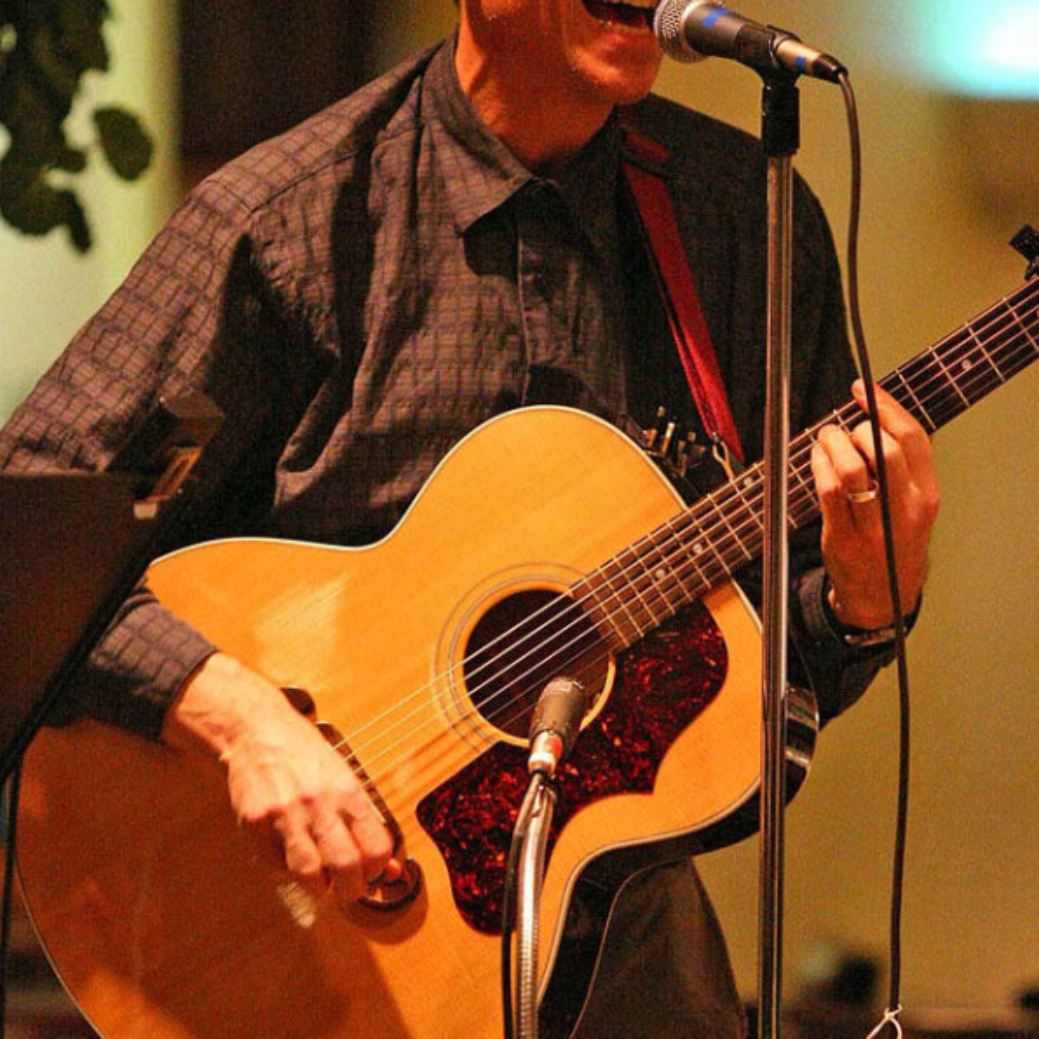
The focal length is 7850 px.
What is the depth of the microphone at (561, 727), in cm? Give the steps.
Edge pixels: (567, 678), (532, 776)
Real span parallel to the image plane ≈ 6.5 cm
Apparent span = √((567 − 532)² + (776 − 678)²) = 104 px
Distance = focal length × real span ÷ apparent span = 7850 × 6.5 ÷ 104 = 490.6 cm
